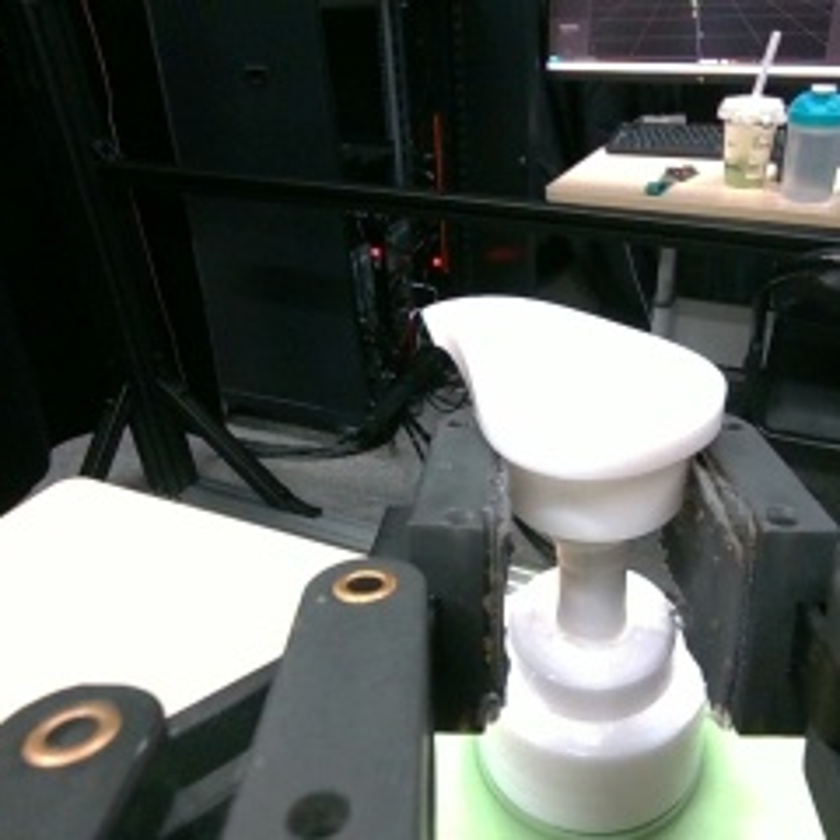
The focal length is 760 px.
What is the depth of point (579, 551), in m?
0.109
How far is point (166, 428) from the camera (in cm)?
167.0
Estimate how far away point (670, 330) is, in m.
1.708
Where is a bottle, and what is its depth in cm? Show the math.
Location: (820, 113)
Edge pixels: (810, 199), (824, 85)
Apparent size = √((824 − 810)² + (199 − 85)²) = 115 px
True size ≈ 15.7 cm
Depth = focal length × true size ÷ apparent size = 760 × 15.7 ÷ 115 = 103.8 cm
